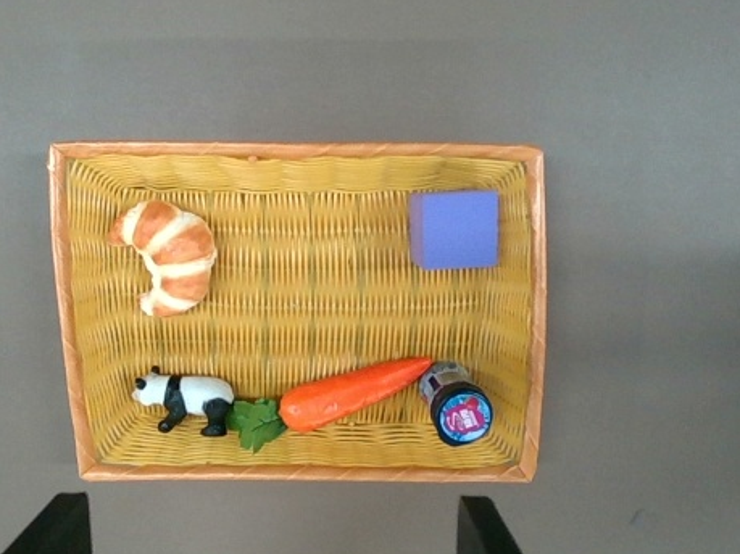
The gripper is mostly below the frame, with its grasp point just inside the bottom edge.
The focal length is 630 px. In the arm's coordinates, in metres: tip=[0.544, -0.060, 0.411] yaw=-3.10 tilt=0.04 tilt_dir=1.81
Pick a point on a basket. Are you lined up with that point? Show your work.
Basket: pixel (320, 293)
Where the gripper would land: (298, 309)
Offset right in the image: about 0.020 m
Offset up in the image: about 0.014 m
Image right, in the arm's axes = (cos(yaw), sin(yaw)) = (cos(-3.10), sin(-3.10)) = (-0.999, -0.042)
Image up, in the arm's axes = (-sin(yaw), cos(yaw)) = (0.042, -0.999)
Move = offset right * image right + offset up * image up = 0.020 * (-0.999, -0.042) + 0.014 * (0.042, -0.999) = (-0.019, -0.015) m
Target = tip + move = (0.544, -0.060) + (-0.019, -0.015) = (0.525, -0.075) m
Distance to move = sqrt((-0.019)^2 + (-0.015)^2) = 0.024 m
Lined up (within 0.02 m)? 0.024 >= 0.02, so no
